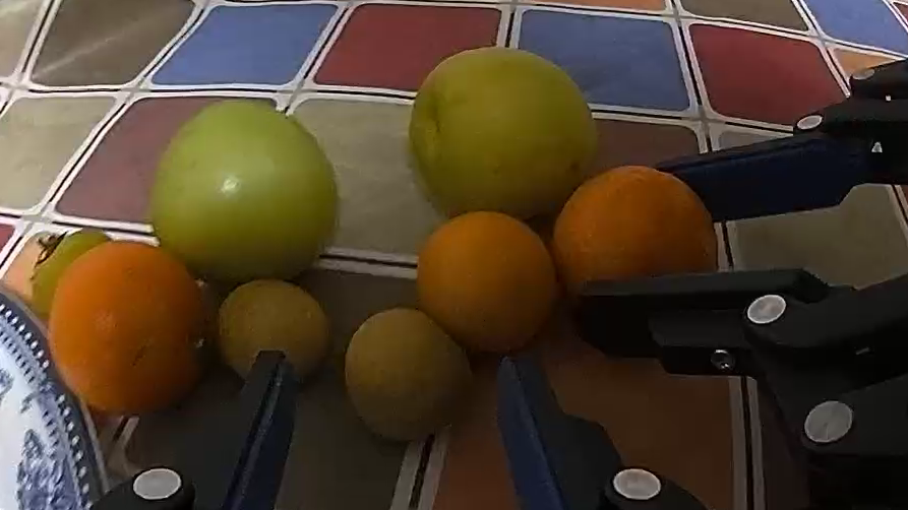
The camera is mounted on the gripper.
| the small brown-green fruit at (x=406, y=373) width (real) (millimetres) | 28 |
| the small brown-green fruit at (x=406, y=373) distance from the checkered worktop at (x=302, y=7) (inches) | 8 |
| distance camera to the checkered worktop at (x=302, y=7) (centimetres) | 29 |
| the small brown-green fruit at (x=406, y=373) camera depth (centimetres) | 13 |
